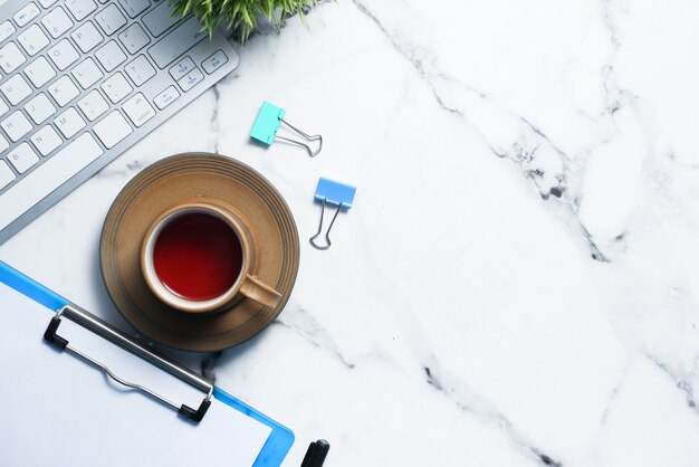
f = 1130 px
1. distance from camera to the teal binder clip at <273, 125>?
72.7 cm
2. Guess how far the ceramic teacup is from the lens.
69.6 cm
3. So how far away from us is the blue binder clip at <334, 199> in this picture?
72.9 cm
